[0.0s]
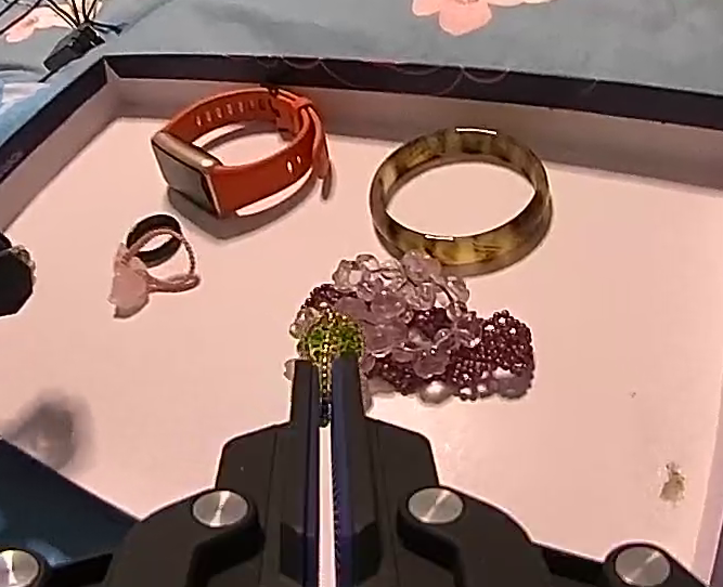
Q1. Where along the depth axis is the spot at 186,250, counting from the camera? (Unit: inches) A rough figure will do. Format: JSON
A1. {"answer_in": 9}

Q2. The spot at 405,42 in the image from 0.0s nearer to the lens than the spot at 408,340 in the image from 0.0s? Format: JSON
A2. {"answer": false}

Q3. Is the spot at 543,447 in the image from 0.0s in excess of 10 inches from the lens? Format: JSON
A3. {"answer": false}

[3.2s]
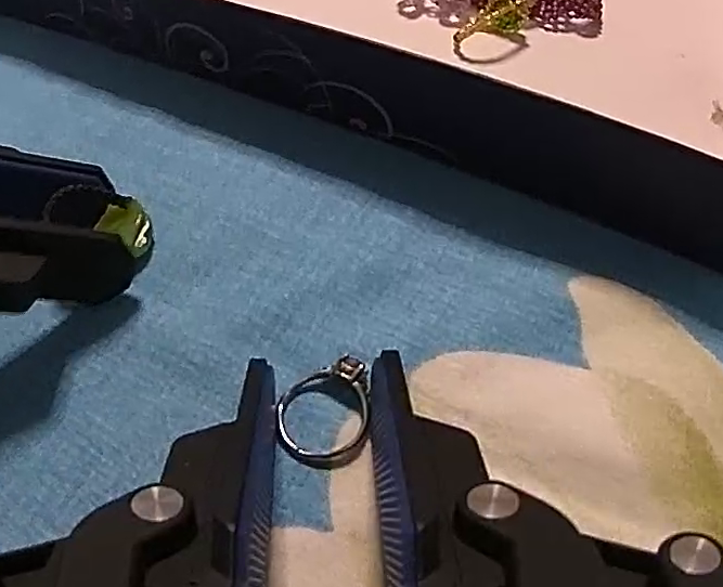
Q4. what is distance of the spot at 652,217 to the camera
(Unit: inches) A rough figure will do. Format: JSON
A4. {"answer_in": 6}

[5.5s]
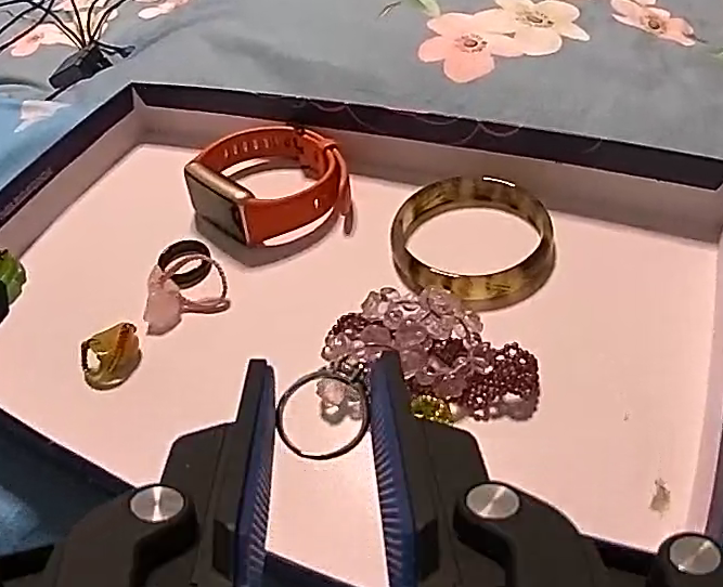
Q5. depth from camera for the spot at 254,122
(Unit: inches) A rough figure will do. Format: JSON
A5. {"answer_in": 12}

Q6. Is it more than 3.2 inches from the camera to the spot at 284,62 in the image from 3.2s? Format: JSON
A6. {"answer": true}

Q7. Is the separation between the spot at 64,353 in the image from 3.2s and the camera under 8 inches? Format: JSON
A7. {"answer": true}

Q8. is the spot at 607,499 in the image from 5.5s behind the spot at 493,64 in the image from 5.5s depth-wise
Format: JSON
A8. {"answer": false}

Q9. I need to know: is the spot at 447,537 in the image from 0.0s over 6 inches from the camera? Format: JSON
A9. {"answer": false}

